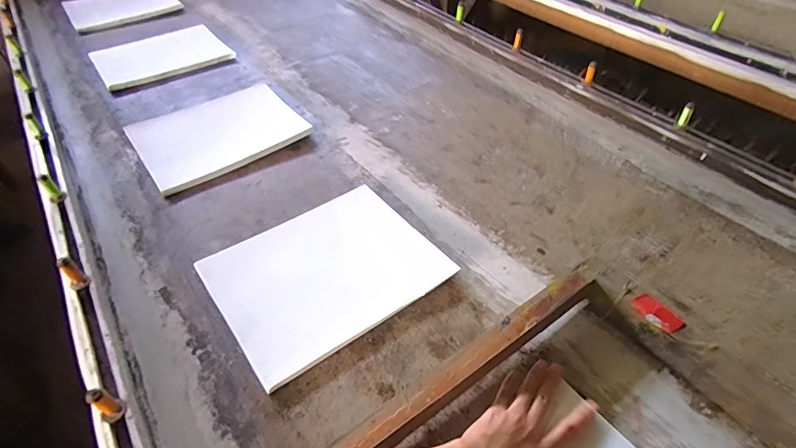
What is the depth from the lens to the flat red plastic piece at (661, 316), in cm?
47.7
